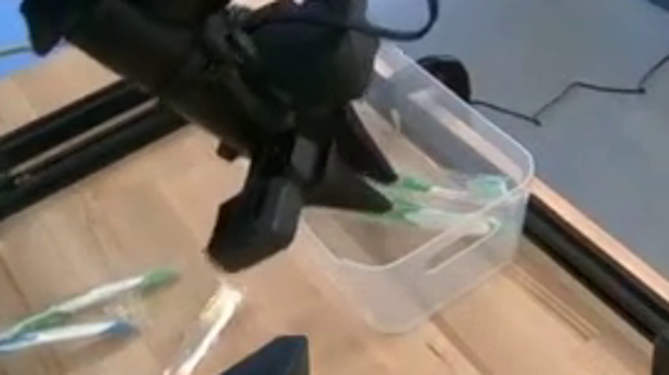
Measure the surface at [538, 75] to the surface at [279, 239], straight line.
1.73 m
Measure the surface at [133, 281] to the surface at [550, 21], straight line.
1.81 m
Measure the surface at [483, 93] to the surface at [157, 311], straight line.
1.55 m
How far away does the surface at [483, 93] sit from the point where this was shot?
2.00 m
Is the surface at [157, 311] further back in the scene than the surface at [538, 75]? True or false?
false
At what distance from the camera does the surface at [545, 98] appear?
1.94 m
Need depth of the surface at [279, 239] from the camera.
0.40 m
